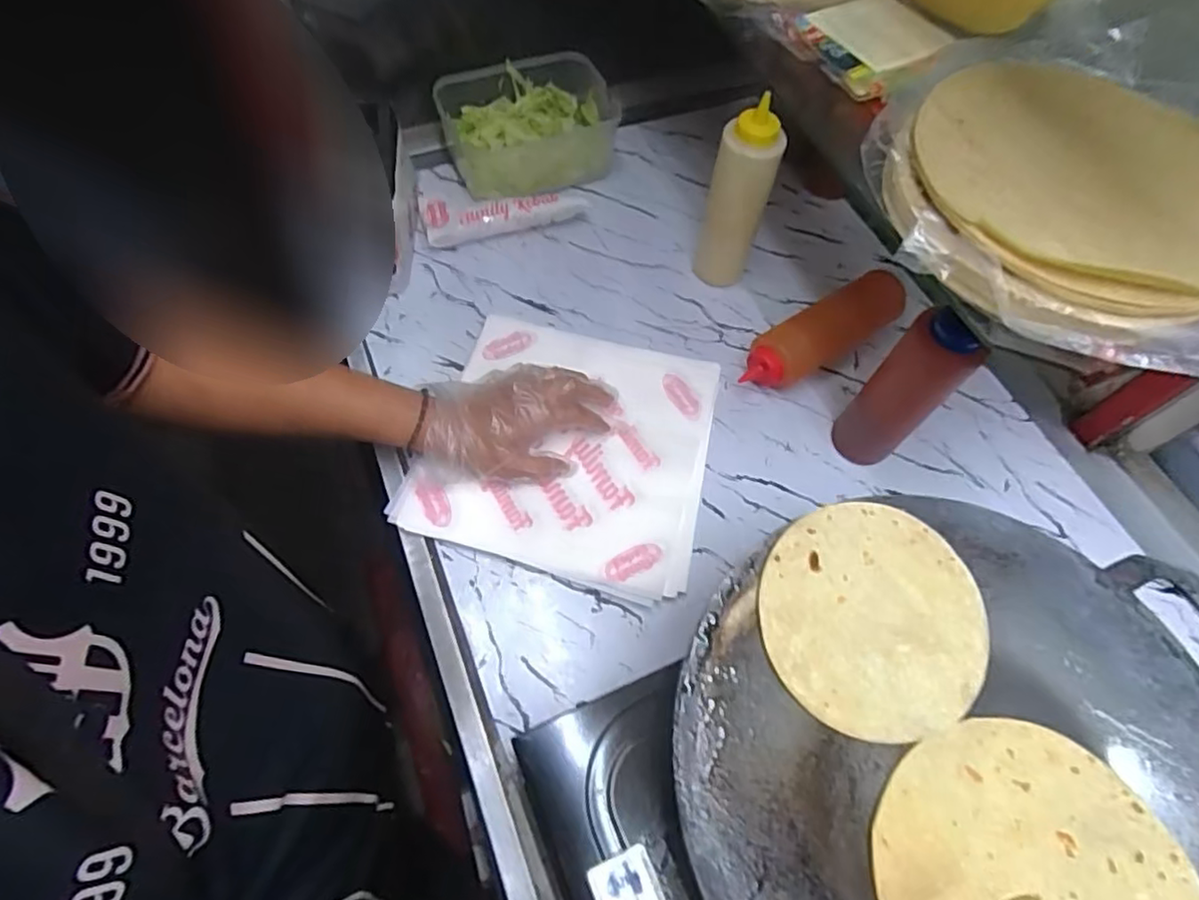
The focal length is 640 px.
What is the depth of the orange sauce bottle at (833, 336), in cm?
67.6
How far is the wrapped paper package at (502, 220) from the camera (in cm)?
74.2
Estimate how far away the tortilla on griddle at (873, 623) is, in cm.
42.4
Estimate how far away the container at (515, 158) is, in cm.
77.8
